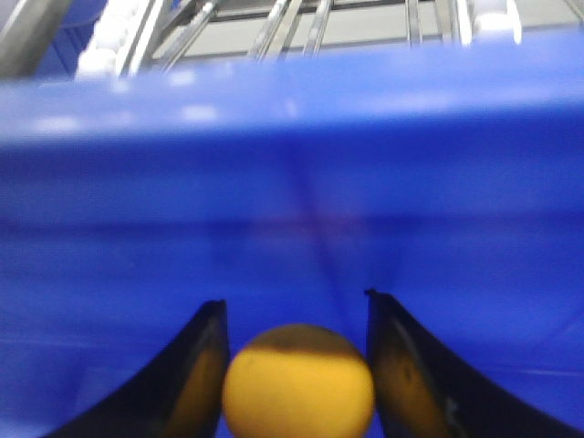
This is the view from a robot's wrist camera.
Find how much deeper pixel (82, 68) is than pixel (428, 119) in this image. Pixel (82, 68) is 11.1 inches farther back.
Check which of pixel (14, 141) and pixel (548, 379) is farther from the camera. That's pixel (548, 379).
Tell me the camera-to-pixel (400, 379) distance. 3.0 inches or so.
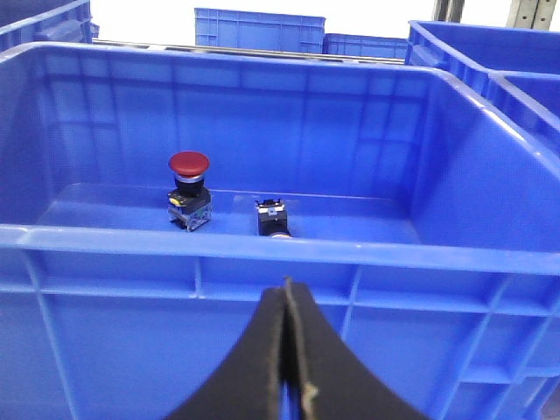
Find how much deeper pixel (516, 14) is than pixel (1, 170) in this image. Pixel (516, 14) is 24.7 inches farther back.
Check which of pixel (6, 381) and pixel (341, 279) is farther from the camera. That's pixel (6, 381).
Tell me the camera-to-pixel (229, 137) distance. 18.0 inches or so.
